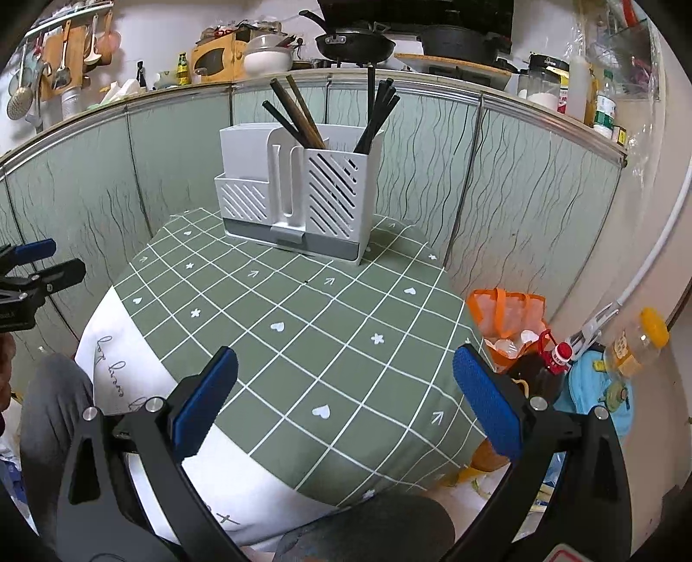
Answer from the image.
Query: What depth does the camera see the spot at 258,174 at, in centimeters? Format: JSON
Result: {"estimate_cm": 35.2}
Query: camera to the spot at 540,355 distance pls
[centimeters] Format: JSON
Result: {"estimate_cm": 43.8}
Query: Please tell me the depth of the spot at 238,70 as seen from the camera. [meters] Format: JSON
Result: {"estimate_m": 0.911}
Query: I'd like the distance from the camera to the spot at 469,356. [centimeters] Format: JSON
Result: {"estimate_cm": 9.9}
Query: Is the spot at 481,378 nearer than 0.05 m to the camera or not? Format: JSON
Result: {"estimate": false}
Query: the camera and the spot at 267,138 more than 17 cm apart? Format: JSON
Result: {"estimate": true}
